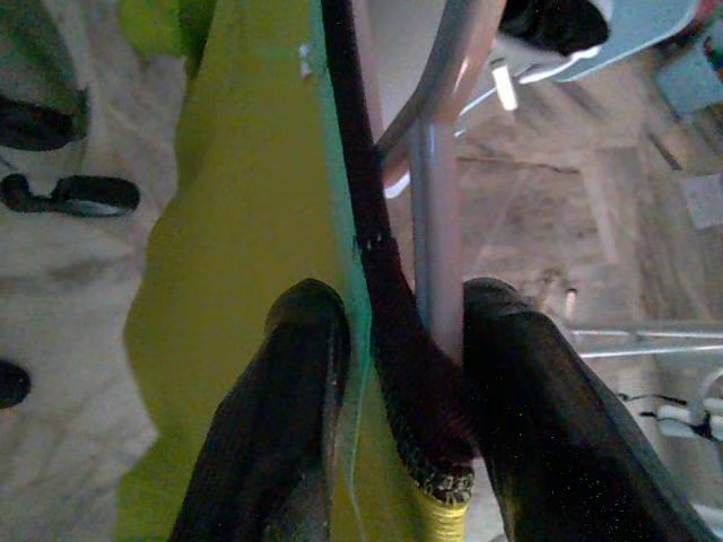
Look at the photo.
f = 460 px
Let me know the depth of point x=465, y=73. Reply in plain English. 0.070 metres.
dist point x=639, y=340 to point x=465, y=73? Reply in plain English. My estimate is 0.869 metres.
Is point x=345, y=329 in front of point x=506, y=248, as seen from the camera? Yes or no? Yes.
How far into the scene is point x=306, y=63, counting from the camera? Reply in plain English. About 0.114 metres from the camera.
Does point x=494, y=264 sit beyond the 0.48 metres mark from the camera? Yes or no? Yes.
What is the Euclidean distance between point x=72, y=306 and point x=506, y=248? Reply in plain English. Close to 0.914 metres.
